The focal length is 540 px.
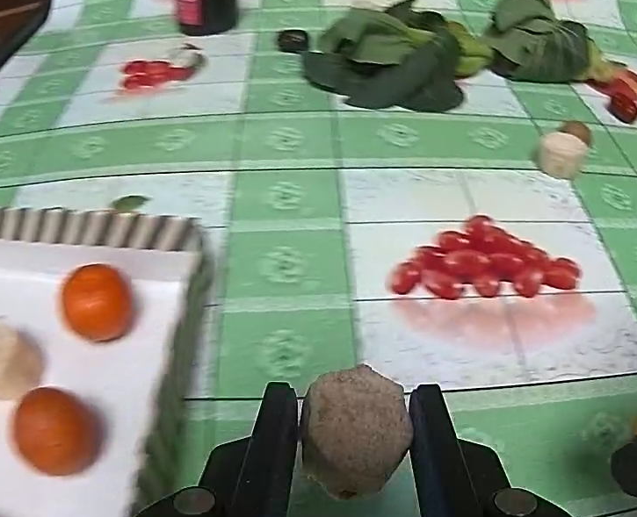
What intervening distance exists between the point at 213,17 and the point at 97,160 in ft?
0.636

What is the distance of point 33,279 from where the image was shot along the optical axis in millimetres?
238

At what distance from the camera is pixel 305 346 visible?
21.9 cm

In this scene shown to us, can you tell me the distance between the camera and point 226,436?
191 millimetres

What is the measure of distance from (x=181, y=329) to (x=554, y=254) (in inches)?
7.18

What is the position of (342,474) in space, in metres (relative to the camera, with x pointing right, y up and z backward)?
(0.005, -0.046, -0.108)

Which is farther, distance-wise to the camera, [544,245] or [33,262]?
[544,245]

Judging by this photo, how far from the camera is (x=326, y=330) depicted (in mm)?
225

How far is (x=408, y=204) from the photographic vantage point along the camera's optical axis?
280 mm

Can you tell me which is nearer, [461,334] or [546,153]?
[461,334]

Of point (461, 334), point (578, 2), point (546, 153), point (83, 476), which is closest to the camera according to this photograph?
point (83, 476)

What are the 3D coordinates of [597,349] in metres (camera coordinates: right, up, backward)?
(0.123, -0.040, -0.215)

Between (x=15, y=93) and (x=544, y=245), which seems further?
(x=15, y=93)

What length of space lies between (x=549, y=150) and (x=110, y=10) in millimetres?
451

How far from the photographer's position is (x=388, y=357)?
0.215 m

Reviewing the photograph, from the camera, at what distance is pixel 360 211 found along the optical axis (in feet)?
0.905

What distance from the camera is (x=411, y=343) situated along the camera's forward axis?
0.720 ft

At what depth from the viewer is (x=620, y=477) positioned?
12.6 centimetres

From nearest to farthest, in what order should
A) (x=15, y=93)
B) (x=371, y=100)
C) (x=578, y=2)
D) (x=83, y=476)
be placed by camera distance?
(x=83, y=476) < (x=371, y=100) < (x=15, y=93) < (x=578, y=2)

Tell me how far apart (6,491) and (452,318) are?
197 mm

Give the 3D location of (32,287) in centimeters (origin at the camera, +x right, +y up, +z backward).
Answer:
(-13.8, -1.3, -23.5)

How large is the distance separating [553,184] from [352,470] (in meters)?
0.245

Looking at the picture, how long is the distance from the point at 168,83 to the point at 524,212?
0.866 ft
